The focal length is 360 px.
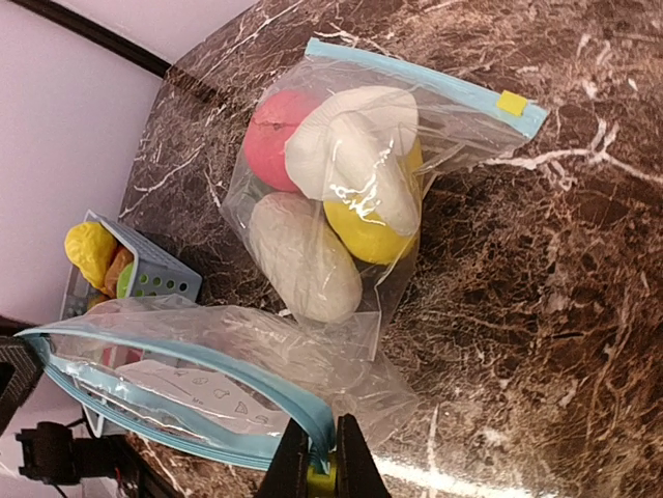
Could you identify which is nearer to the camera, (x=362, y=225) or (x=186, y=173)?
(x=362, y=225)

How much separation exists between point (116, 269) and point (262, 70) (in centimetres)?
29.6

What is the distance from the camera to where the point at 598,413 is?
0.13 m

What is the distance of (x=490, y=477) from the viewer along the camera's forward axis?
0.505 ft

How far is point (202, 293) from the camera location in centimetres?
35.3

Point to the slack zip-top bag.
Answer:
(207, 362)

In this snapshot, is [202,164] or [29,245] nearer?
[202,164]

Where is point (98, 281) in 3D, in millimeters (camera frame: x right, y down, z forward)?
(-285, 41, 391)

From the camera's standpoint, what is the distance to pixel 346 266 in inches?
7.71

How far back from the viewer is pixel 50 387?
513 millimetres

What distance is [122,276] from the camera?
32.5 cm

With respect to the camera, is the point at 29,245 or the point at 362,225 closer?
the point at 362,225

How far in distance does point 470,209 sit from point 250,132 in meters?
0.16

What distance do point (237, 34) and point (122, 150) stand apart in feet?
1.16

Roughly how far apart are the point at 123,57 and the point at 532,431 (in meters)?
0.90

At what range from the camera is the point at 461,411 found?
17.6 centimetres

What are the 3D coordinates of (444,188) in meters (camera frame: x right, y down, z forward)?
(0.079, -0.040, 0.218)

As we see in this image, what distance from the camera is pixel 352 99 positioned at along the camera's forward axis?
19.3 cm
